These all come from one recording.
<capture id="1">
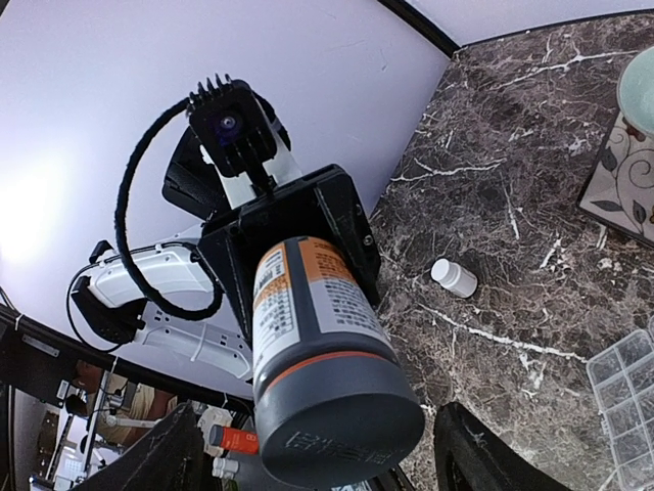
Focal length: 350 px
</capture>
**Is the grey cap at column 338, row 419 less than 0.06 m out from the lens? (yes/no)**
no

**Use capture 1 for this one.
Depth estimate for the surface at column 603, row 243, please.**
0.275 m

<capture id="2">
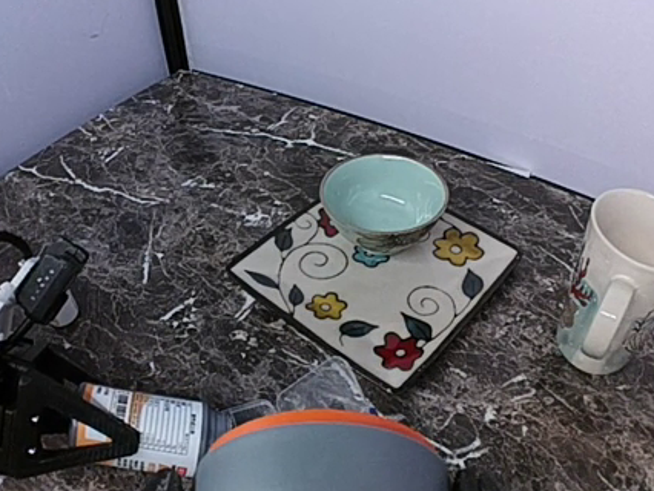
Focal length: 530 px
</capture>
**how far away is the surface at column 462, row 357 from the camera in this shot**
0.432 m

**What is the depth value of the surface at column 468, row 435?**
0.378 m

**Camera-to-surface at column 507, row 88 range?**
0.597 m

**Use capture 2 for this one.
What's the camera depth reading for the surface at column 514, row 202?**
0.582 m

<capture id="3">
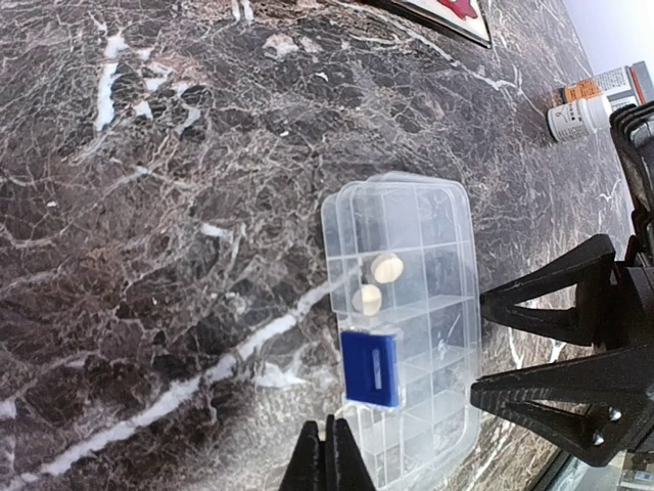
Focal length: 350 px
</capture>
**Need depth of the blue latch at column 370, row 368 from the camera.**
0.108 m

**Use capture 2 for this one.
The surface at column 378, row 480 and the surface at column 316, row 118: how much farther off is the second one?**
0.657 m

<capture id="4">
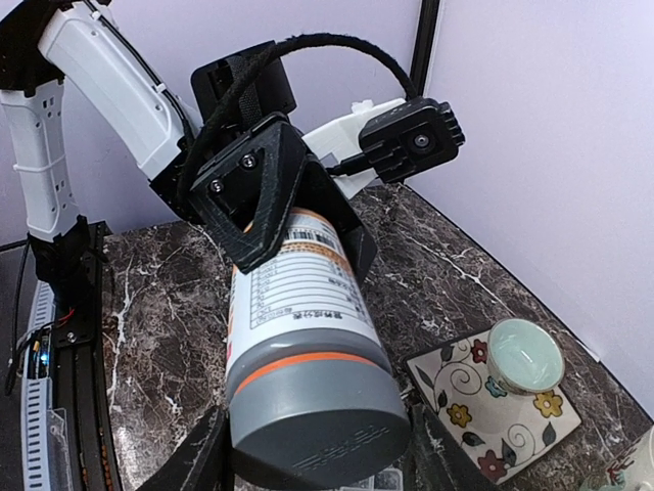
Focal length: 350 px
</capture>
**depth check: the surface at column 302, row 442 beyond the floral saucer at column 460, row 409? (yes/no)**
no

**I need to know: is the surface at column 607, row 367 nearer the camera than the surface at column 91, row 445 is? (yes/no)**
no

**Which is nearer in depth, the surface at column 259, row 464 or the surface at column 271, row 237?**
the surface at column 259, row 464

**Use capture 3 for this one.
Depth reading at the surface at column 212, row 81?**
0.115 m

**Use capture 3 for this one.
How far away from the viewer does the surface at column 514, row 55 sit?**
0.243 m

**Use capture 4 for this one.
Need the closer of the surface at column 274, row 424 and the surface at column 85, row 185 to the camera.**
the surface at column 274, row 424

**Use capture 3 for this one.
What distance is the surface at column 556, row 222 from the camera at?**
0.246 m

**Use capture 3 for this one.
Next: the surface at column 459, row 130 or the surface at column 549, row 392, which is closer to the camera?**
the surface at column 549, row 392

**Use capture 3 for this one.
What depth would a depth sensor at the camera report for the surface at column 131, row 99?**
0.100 m

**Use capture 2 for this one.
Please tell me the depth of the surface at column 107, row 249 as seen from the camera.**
0.547 m

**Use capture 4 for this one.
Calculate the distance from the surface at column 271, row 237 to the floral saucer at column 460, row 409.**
0.382 m

